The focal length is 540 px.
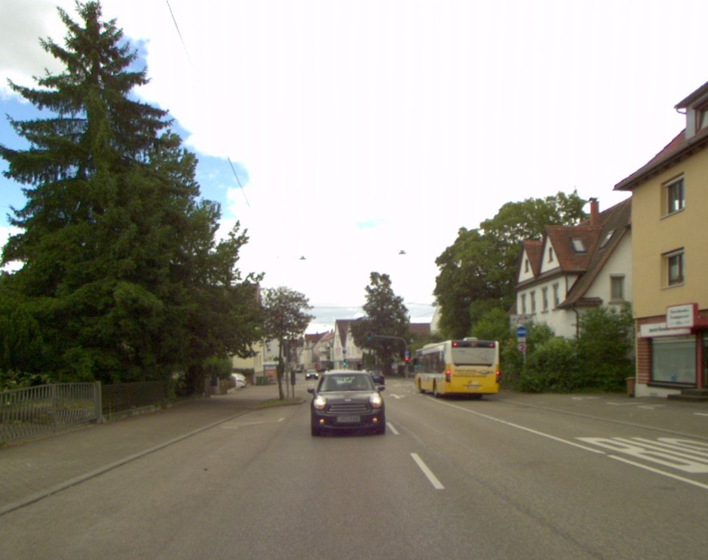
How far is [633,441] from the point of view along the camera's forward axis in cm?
1139

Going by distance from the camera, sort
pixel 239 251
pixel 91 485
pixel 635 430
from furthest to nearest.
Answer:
1. pixel 239 251
2. pixel 635 430
3. pixel 91 485

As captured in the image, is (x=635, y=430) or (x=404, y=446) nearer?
(x=404, y=446)

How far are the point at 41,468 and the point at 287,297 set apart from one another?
17.3 m

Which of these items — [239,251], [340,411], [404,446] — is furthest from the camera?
[239,251]

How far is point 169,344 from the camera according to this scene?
21.1 m

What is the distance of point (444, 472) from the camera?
26.7 feet

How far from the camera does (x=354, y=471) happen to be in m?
8.41

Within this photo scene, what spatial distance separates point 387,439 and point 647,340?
16.4 m

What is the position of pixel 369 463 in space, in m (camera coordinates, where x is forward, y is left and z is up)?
(9.08, -0.26, -3.20)

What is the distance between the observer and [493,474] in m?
7.93

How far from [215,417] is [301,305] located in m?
9.01

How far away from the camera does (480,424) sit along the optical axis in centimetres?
1503

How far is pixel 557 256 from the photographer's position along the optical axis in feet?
109

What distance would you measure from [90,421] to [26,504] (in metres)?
9.08

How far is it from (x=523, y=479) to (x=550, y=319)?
28.0m

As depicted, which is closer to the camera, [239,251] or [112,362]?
[112,362]

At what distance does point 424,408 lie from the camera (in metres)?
21.1

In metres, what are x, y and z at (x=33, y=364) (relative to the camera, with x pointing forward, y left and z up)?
(17.99, 10.94, -2.90)

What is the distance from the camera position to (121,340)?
19.5 metres

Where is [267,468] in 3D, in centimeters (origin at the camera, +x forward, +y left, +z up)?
(905, 154, -328)

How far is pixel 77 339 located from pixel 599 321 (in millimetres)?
24122

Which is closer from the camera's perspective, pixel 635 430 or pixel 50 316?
pixel 635 430
